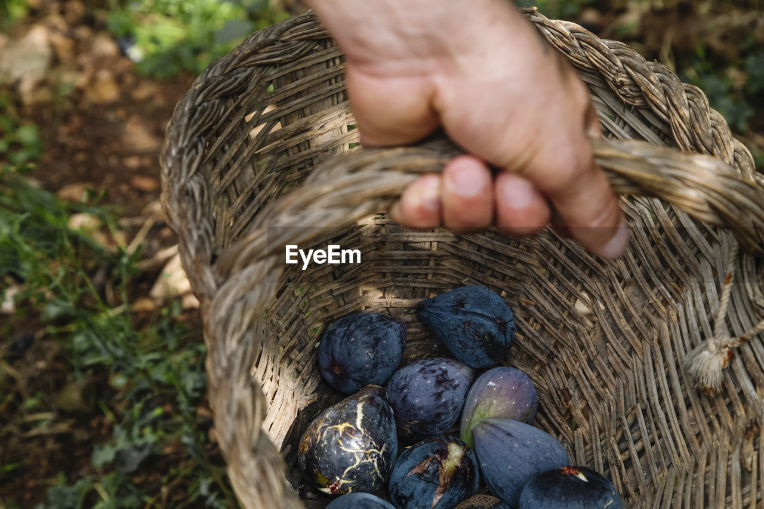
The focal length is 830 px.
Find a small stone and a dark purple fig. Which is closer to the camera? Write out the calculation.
Small stone: pixel (171, 280), depth ≈ 60.5 cm
Dark purple fig: pixel (351, 444), depth ≈ 42.6 cm
Compare the depths: 42.6 < 60.5
Closer to the camera: dark purple fig
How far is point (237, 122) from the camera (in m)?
0.420
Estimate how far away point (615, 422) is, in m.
0.442
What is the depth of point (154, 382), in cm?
54.5
